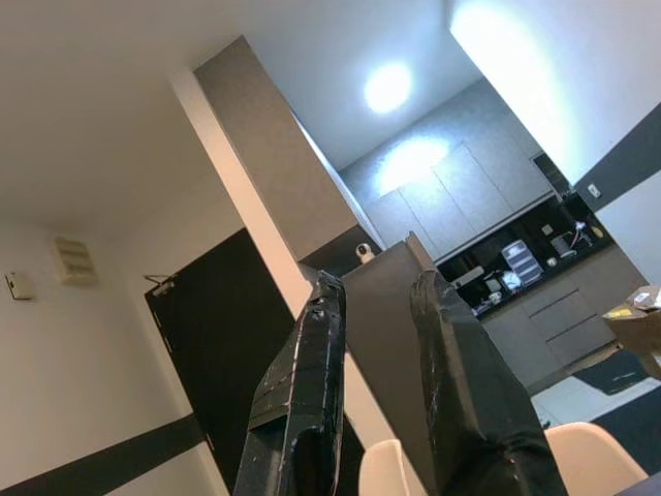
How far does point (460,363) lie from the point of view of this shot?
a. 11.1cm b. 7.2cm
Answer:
b. 7.2cm
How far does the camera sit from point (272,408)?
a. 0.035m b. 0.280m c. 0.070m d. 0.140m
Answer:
c. 0.070m
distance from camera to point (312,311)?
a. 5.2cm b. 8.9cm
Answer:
b. 8.9cm
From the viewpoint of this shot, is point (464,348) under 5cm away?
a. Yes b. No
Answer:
b. No
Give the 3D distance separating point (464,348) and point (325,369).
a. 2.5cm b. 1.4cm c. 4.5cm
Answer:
a. 2.5cm
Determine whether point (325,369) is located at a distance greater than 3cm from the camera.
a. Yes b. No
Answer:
a. Yes
